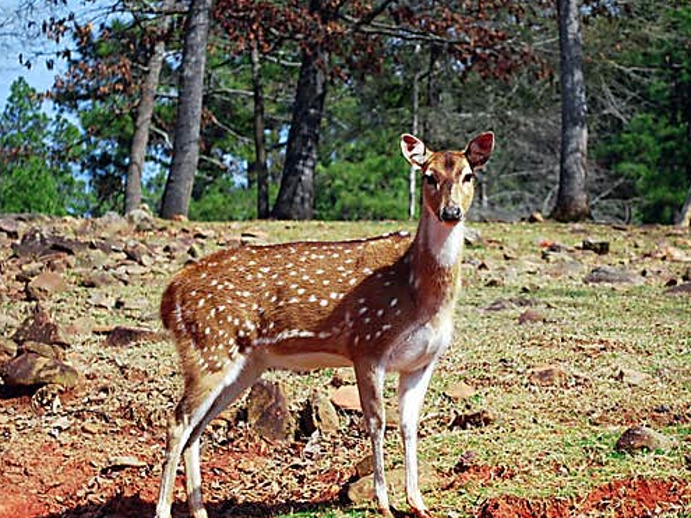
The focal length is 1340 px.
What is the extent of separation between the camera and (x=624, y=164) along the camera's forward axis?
43852 millimetres

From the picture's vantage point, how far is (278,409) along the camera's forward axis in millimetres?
8953

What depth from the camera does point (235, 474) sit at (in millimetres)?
8387

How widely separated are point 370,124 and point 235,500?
36.4 m

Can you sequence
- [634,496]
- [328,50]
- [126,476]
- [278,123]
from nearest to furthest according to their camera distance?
[634,496]
[126,476]
[328,50]
[278,123]

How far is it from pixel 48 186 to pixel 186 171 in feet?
81.5

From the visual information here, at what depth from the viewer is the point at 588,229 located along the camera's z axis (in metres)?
18.9

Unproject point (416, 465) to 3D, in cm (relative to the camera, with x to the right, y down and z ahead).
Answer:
(39, 114, 735)

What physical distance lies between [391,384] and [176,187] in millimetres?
11692

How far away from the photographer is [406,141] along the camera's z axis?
7.11m

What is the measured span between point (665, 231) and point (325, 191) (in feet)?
90.8

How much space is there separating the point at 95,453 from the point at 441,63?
31453mm

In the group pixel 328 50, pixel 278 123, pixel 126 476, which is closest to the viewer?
pixel 126 476

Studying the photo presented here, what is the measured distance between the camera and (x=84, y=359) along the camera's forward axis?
1079cm

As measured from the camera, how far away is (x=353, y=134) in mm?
45442

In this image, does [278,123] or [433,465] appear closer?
[433,465]

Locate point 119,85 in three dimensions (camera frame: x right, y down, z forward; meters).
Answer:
(-4.37, -3.35, 26.15)

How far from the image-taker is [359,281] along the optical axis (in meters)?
7.32

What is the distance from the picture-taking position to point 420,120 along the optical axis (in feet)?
135

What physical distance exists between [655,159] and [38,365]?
34.8 m

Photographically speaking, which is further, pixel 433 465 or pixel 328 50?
pixel 328 50

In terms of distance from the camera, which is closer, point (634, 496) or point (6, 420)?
point (634, 496)

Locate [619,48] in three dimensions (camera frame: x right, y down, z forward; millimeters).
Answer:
(6889, -5305, 33636)
